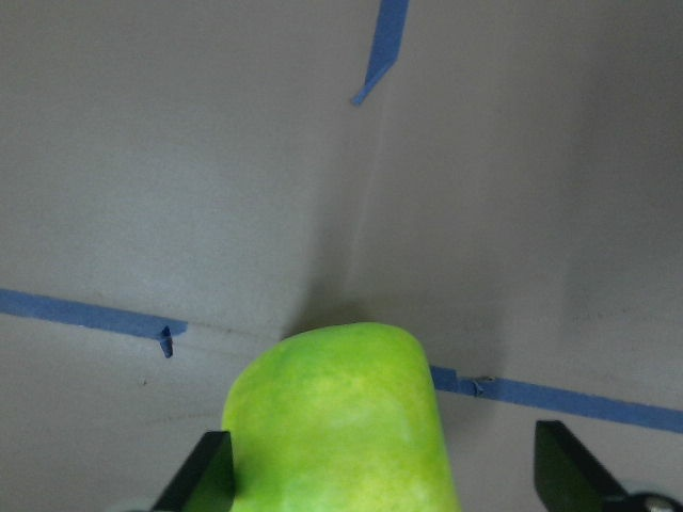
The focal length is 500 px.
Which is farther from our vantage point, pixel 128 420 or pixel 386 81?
pixel 128 420

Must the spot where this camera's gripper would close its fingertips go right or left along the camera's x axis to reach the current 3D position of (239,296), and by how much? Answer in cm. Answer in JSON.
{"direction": "left", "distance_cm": 5.3}

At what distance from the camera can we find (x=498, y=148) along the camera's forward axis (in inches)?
7.28

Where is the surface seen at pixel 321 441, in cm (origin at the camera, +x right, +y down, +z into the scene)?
(-0.6, 5.3, 14.3)

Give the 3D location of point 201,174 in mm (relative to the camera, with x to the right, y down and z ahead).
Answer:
(-54, -31, 188)

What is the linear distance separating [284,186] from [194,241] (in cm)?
4.1

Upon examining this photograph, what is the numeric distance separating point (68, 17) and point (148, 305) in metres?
0.110

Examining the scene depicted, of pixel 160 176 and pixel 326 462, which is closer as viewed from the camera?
pixel 326 462

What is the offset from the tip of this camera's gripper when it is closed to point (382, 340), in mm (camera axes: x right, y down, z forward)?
(1, -29, 9)

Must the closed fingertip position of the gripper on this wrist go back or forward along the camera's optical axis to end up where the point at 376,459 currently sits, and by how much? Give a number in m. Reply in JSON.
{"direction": "back", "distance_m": 0.019}

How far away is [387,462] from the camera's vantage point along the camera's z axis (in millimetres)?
141

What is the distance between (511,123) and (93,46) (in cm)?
15.6

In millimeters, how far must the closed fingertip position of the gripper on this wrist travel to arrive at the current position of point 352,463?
22

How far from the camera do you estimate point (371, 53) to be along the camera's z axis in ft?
0.589

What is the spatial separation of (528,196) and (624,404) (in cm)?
9.6

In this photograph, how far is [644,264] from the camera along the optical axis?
192mm

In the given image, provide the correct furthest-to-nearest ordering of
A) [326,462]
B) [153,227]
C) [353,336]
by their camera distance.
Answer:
1. [153,227]
2. [353,336]
3. [326,462]

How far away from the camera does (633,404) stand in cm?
20.2

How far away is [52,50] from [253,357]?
13.7cm

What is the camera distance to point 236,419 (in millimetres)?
161

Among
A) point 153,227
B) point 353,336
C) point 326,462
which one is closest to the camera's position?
point 326,462

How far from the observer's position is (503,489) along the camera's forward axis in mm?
210

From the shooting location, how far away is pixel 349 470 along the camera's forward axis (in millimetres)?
139

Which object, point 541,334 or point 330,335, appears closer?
point 330,335

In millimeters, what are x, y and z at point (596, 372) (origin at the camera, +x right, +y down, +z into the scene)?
(102, 47, 200)

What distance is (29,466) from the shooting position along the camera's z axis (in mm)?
210

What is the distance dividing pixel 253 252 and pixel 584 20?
5.81 inches
